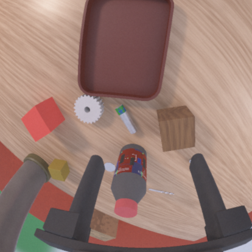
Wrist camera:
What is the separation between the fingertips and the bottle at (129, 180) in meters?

0.07

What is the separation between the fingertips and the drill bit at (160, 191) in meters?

0.23

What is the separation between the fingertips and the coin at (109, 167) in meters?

0.18

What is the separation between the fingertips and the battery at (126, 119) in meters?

0.11

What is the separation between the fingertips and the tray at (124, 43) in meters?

0.17

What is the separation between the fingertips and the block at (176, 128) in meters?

0.08

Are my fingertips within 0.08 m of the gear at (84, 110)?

no

